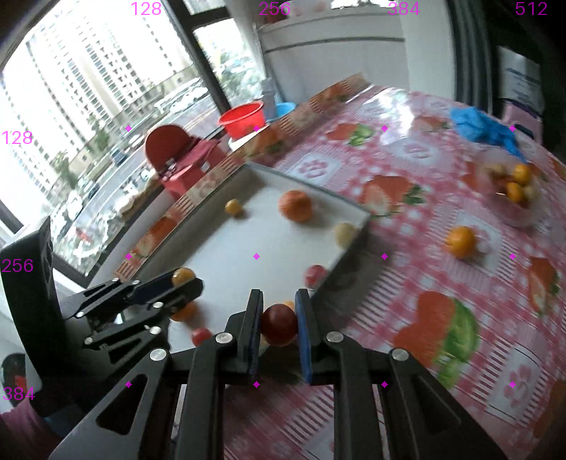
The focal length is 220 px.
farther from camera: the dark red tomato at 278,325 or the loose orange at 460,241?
loose orange

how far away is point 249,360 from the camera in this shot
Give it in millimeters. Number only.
70

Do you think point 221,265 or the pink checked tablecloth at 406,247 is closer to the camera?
pink checked tablecloth at 406,247

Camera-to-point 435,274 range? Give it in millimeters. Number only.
172

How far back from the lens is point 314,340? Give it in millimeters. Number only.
76

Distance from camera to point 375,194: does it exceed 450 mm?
No

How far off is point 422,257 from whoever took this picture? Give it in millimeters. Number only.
187

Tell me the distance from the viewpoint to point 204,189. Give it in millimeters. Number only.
331

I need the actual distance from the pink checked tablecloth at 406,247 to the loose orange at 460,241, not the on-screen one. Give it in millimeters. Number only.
61

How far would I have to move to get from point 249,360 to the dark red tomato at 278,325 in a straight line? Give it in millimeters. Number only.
33

